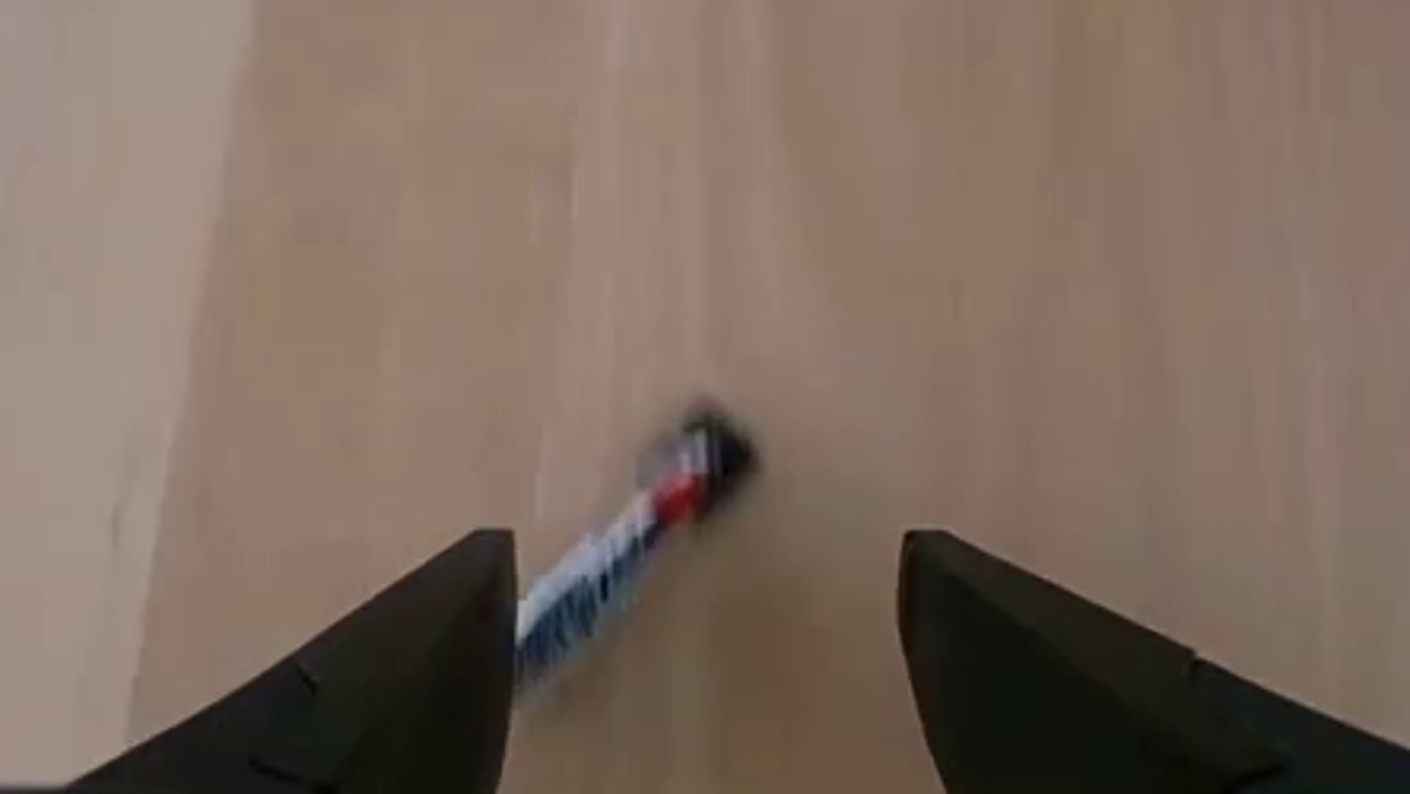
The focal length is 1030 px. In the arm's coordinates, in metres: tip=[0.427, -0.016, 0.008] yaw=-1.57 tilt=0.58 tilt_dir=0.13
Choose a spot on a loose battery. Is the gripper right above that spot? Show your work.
Loose battery: at (624, 551)
Where the gripper would land: (732, 582)
Offset right in the picture ~ -0.014 m
Offset up in the picture ~ 0.003 m
Picture right, in the arm's axes = (cos(yaw), sin(yaw)) = (cos(-1.57), sin(-1.57)) = (0.001, -1.000)
Picture up, in the arm's axes = (-sin(yaw), cos(yaw)) = (1.000, 0.001)
Move = offset right * picture right + offset up * picture up = -0.014 * (0.001, -1.000) + 0.003 * (1.000, 0.001) = (0.003, 0.014) m
Goal = tip + move = (0.427, -0.016) + (0.003, 0.014) = (0.430, -0.002) m
Distance to move = sqrt(0.003**2 + 0.014**2) = 0.014 m
Lined up (within 0.02 m)? 0.014 < 0.02, so yes
